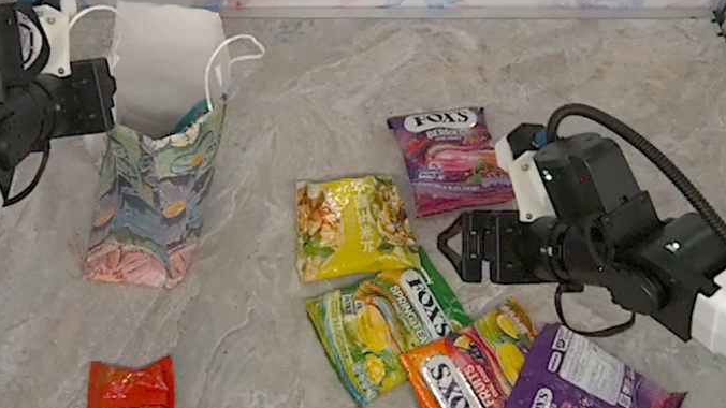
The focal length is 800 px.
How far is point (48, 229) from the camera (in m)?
0.998
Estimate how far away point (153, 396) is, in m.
0.857
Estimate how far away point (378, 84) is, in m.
1.152
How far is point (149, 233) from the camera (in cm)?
89.5
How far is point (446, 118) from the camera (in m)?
1.073
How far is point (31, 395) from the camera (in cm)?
86.9
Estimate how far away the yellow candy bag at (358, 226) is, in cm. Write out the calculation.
Opposite edges: (358, 173), (358, 279)
Real size ≈ 12.6 cm
Apparent size = 279 - 173 = 106 px
Depth = focal length × real size / apparent size = 800 × 12.6 / 106 = 95.1 cm
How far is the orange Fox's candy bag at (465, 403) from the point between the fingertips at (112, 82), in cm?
49.7
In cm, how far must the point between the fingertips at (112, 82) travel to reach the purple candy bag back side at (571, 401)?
57.7
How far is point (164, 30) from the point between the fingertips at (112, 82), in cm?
10.2
